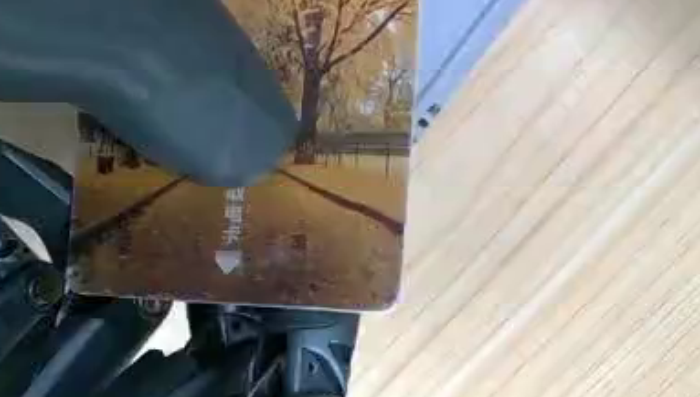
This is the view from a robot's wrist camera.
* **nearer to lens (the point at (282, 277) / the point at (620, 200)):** The point at (282, 277)
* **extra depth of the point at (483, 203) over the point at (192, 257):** 8 cm
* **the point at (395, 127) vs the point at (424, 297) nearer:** The point at (395, 127)
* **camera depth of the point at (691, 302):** 24 cm
